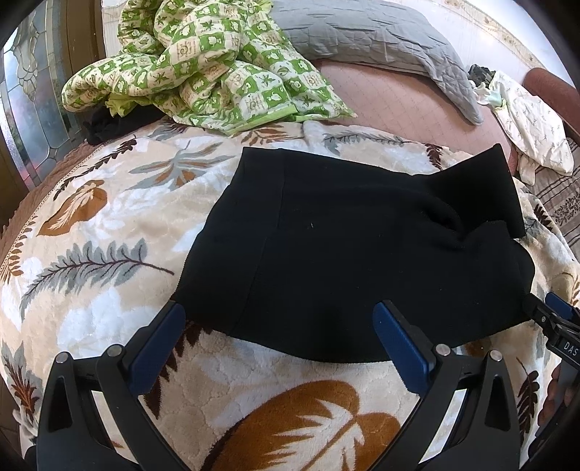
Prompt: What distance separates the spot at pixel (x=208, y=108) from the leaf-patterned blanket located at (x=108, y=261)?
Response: about 34.5cm

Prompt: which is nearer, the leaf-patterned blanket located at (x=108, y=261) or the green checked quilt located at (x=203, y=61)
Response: the leaf-patterned blanket

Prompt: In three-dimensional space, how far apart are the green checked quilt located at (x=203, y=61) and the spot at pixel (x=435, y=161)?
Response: about 47.4cm

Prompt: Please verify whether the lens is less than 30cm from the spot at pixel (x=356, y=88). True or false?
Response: false

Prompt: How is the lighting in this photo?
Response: Bright and fairly even

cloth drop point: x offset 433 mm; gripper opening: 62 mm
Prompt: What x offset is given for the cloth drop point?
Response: 433 mm

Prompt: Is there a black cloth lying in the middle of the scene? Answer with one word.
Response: Yes

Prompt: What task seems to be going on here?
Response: Someone seems to be using grippers to spread out or fold a dark cloth on a bed.

